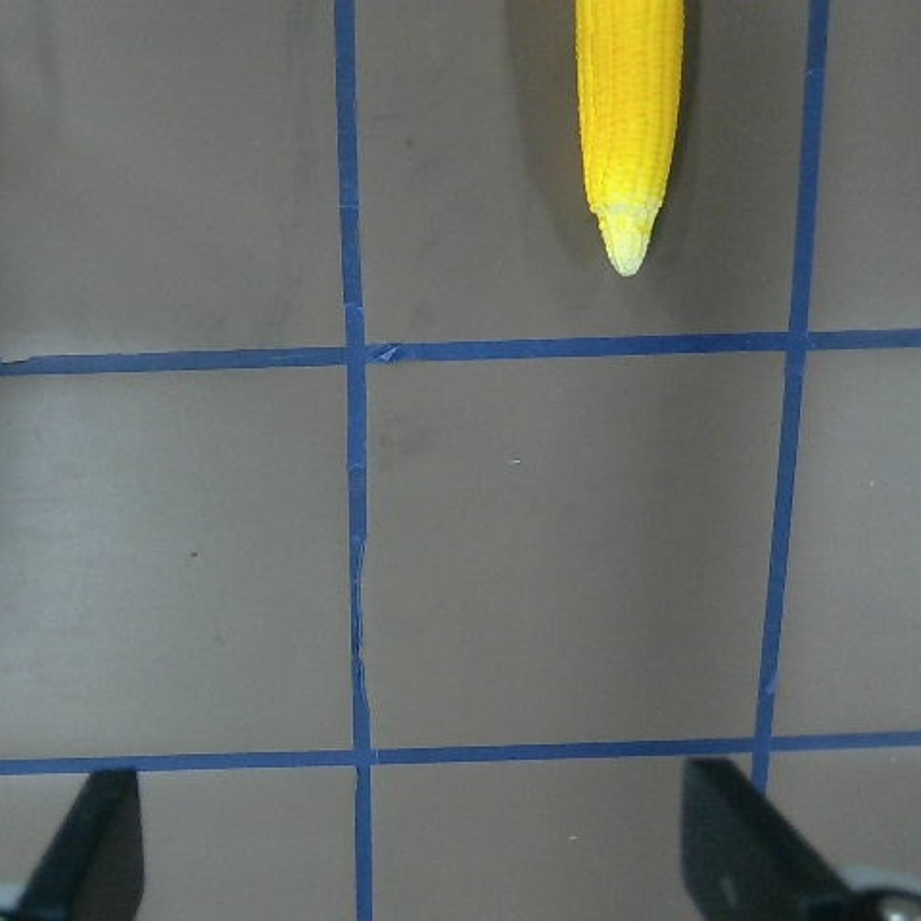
Prompt: Operator question: how far should I jog the arm left/right and up/down to center on the corn at (628, 39), in inches? Answer in JSON. Count right and down as positive.
Response: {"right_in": 4.6, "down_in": -8.9}

Prompt: distance camera the corn at (628, 39)
(Unit: inches) Answer in JSON.
Response: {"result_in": 16.0}

